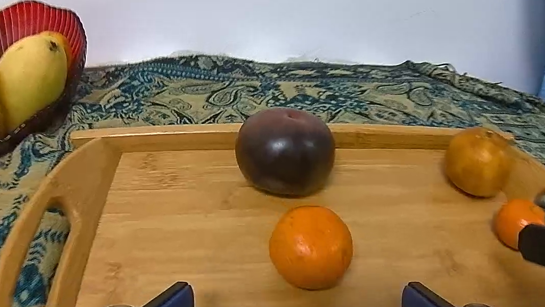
Supposing the image were spun a quarter turn twice, would the dark purple fruit at x=285, y=152 lie to the right or left of the mango?
Left

If image x increased to the left instead, would the x of the mango minus the x of the brownish-yellow round fruit at x=478, y=162 be positive or negative?
Positive

If you pan a magnifier downward starting at the photo's top edge, which of the mango or the brownish-yellow round fruit at x=478, y=162 does it pass over first?
The mango

If you stood beside the camera facing the same way as the lens, which side is the red bowl at x=63, y=26 on, right or left?
Left

Is the brownish-yellow round fruit at x=478, y=162 the wrong answer to 'which is more to the left in this image, the brownish-yellow round fruit at x=478, y=162 or the dark purple fruit at x=285, y=152?'
Yes

